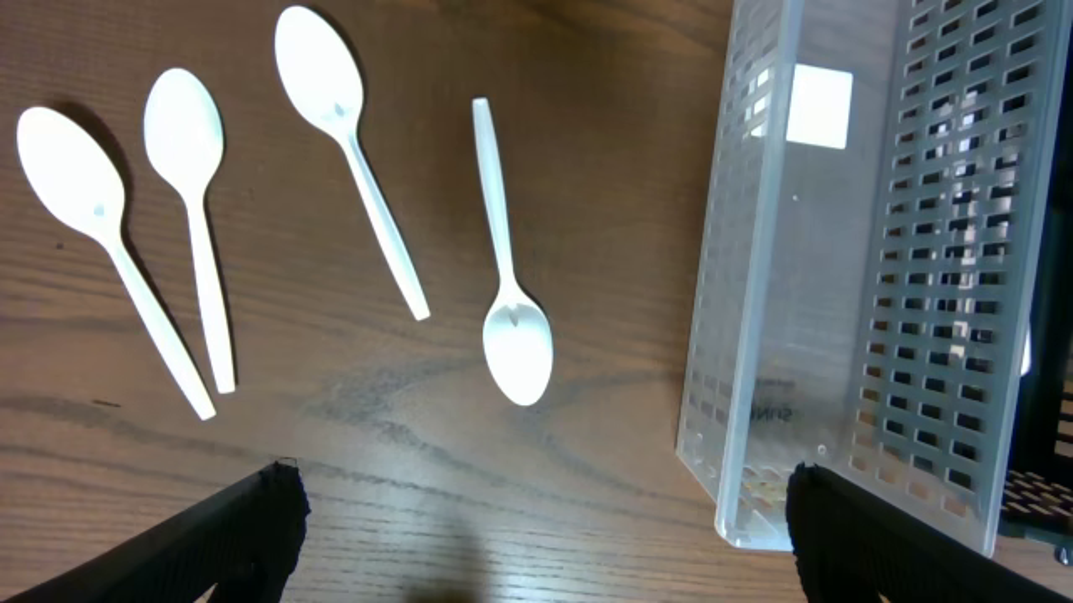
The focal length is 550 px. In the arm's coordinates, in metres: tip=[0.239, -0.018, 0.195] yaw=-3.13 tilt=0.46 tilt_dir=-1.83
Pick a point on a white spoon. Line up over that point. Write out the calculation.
White spoon: pixel (520, 350)
Spot straight below the gripper: (489, 359)
Error right in the picture ≈ 0.016 m
Error up in the picture ≈ 0.005 m
Picture right, in the arm's axes = (cos(yaw), sin(yaw)) = (cos(-3.13), sin(-3.13)) = (-1.000, -0.012)
Picture up, in the arm's axes = (-sin(yaw), cos(yaw)) = (0.012, -1.000)
Move = error right × picture right + error up × picture up = 0.016 × (-1.000, -0.012) + 0.005 × (0.012, -1.000) = (-0.016, -0.005) m
Target = tip + move = (0.239, -0.018) + (-0.016, -0.005) = (0.223, -0.023) m
Length of the move = √((-0.016)² + (-0.005)²) = 0.017 m
Lined up to begin with (within 0.02 m)? 0.017 < 0.02, so yes
